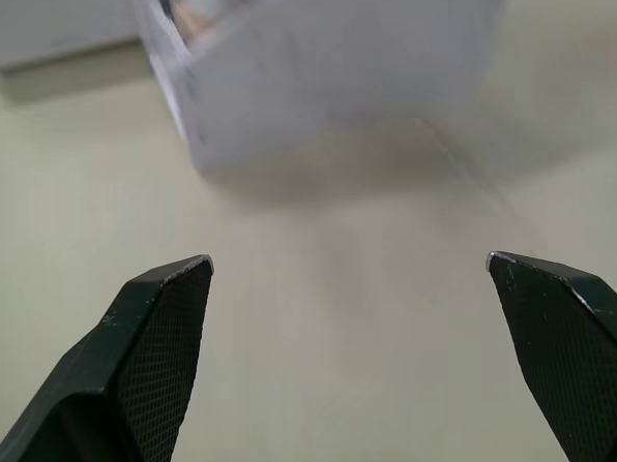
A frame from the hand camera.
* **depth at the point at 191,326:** 8.6 cm
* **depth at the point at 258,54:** 19.5 cm
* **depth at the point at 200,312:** 9.4 cm
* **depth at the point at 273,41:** 19.3 cm
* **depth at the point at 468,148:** 22.3 cm
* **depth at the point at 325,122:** 23.2 cm
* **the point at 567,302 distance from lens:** 6.9 cm
